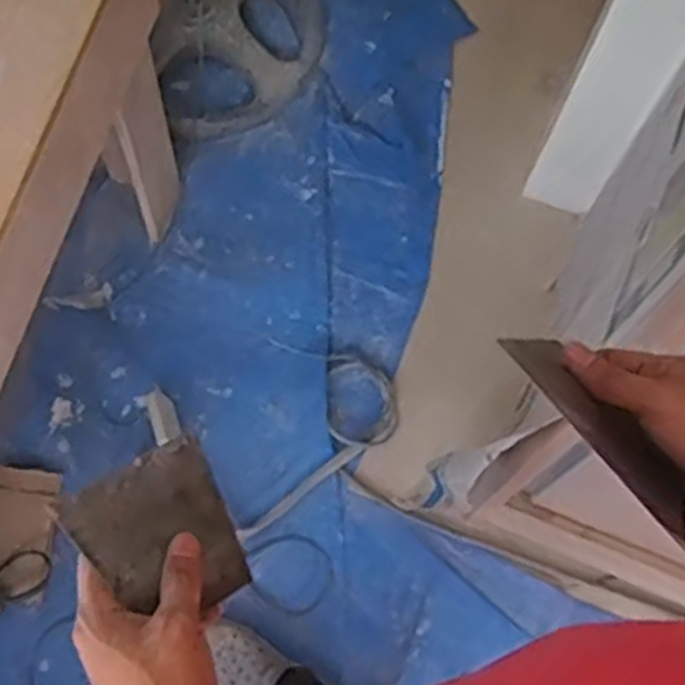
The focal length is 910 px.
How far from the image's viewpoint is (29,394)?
1.49 meters

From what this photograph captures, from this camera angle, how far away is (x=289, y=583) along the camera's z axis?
1422 millimetres

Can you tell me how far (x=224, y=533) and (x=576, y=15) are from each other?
166.4cm

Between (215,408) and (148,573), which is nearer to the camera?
(148,573)

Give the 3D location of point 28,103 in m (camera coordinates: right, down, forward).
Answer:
(-0.364, -0.277, 1.022)

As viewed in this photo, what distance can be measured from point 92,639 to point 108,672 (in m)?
0.02

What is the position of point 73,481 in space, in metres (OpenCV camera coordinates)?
(-0.448, 0.232, 1.451)

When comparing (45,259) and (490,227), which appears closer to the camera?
(45,259)

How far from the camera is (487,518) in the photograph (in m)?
1.43

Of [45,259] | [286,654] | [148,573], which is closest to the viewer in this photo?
[148,573]

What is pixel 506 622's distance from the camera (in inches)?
56.81

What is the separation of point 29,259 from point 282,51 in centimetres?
87.6

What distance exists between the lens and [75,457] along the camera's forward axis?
57.89 inches

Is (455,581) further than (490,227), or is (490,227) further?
(490,227)

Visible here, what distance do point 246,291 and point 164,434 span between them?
311 millimetres

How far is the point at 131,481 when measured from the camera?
521mm

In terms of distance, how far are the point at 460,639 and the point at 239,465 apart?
0.44 m

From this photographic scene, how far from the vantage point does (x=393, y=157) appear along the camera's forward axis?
1708 millimetres

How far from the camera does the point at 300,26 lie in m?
1.79

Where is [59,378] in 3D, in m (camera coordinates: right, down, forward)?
(-0.486, 0.061, 1.504)

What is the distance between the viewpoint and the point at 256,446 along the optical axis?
1524 millimetres

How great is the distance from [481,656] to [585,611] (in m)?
0.19

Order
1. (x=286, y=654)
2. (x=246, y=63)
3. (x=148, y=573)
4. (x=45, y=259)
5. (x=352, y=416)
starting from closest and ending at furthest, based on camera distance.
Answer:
(x=148, y=573)
(x=45, y=259)
(x=286, y=654)
(x=352, y=416)
(x=246, y=63)
